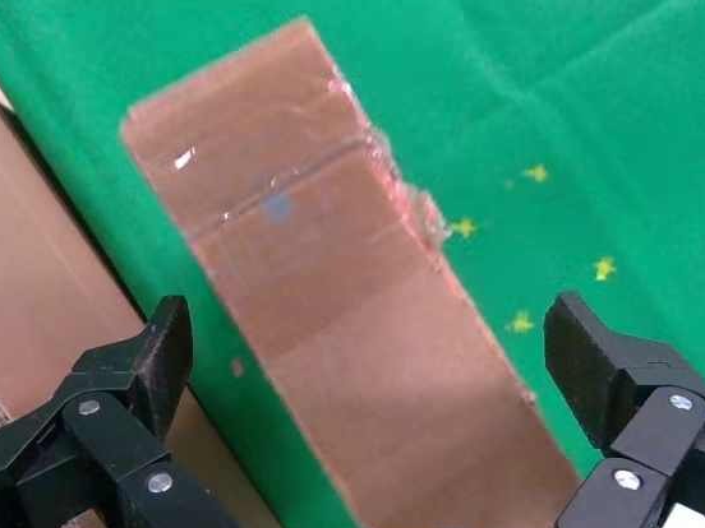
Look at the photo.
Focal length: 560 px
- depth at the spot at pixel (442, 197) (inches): 15.1
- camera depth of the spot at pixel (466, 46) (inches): 15.1
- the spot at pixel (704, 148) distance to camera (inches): 15.6
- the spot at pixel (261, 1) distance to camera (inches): 14.4
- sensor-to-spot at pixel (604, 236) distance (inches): 15.4
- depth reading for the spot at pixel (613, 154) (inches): 15.4
